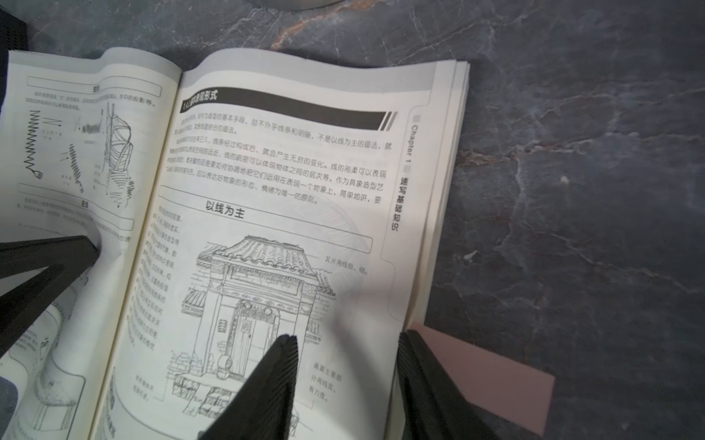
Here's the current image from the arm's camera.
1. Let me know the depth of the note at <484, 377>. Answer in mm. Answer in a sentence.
It's 104 mm away.
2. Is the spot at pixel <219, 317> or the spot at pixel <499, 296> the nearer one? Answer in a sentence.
Pretty sure it's the spot at pixel <499, 296>.
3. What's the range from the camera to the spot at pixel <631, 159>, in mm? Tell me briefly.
98 mm or so.
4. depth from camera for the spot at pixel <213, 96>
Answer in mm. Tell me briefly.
About 145 mm from the camera.
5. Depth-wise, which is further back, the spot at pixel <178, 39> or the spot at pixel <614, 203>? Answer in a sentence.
The more distant is the spot at pixel <178, 39>.
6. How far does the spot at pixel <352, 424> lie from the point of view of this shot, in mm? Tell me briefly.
Close to 108 mm.
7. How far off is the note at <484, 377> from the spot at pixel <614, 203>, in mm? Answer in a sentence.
My estimate is 84 mm.
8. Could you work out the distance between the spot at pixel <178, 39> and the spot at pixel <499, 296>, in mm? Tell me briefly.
277 mm
